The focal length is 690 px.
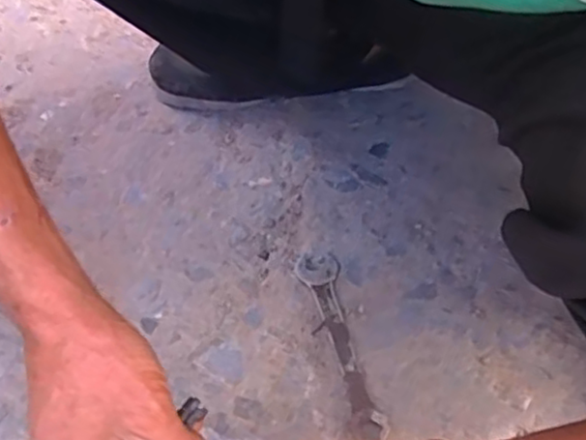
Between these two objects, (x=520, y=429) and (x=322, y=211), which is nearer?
(x=520, y=429)

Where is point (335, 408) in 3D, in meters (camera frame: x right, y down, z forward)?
(0.032, 0.143, 0.520)

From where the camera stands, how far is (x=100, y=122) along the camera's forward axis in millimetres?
665

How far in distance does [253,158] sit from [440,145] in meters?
0.171

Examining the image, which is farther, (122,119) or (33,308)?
(122,119)

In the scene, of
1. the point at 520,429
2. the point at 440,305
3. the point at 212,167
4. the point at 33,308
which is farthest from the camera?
the point at 212,167

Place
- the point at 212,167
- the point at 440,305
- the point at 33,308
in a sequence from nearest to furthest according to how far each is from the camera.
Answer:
the point at 33,308
the point at 440,305
the point at 212,167

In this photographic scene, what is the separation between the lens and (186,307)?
56.6cm

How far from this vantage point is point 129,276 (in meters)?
0.583

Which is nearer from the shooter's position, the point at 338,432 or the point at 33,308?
the point at 33,308

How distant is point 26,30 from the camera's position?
2.386ft

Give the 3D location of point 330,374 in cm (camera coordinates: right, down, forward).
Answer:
(2.9, 12.0, 53.4)

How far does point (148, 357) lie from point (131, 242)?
0.260 m

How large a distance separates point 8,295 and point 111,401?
0.072 meters

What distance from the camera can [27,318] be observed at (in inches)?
13.26

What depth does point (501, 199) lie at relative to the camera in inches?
23.30

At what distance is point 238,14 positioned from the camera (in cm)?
46.4

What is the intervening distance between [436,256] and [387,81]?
7.08 inches

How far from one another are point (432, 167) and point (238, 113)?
0.192 meters

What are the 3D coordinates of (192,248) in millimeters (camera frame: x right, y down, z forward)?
(-86, 24, 593)

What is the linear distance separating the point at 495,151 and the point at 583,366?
0.668 ft

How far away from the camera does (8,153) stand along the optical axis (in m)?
0.346

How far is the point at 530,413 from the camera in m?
0.509
